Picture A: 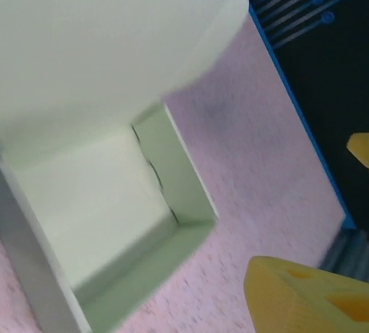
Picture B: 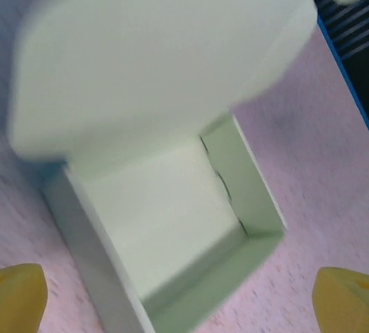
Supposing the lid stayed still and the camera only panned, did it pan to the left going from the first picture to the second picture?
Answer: Yes.
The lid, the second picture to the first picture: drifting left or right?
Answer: Left.
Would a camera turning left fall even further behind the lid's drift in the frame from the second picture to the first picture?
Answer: No.
